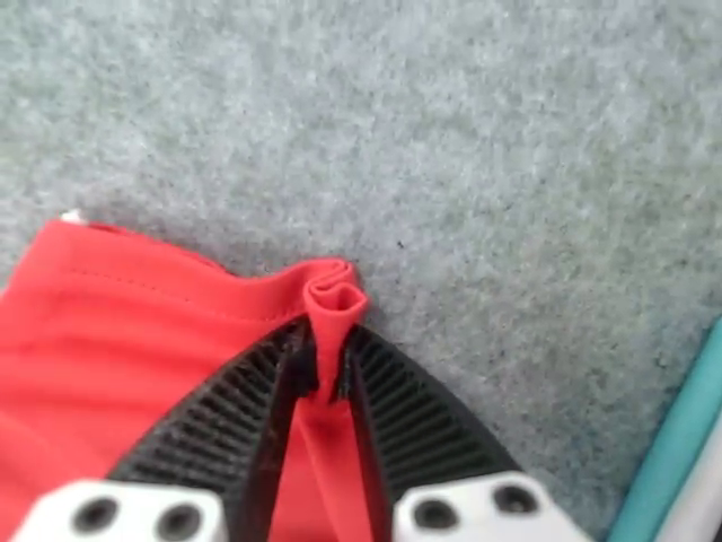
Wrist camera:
sensor-to-pixel x=609, y=57 distance - 11.0 centimetres
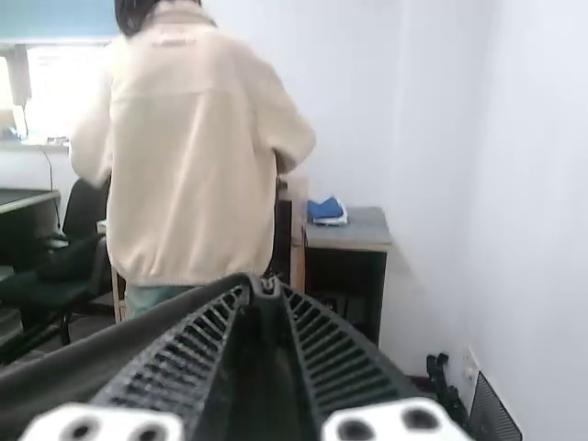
sensor-to-pixel x=273, y=44 distance - 164.4 centimetres
